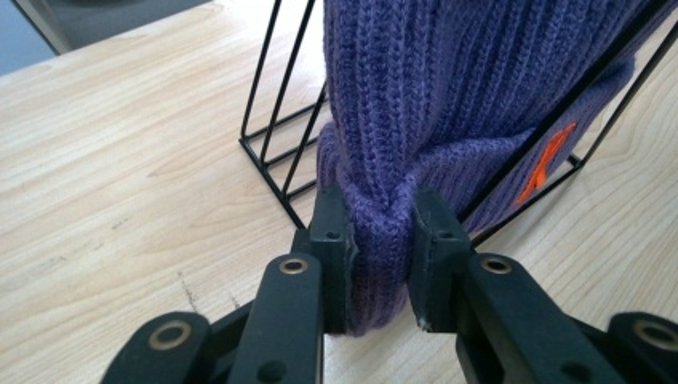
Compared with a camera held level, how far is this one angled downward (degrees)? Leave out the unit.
58

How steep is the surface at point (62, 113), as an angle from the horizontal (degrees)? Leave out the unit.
0

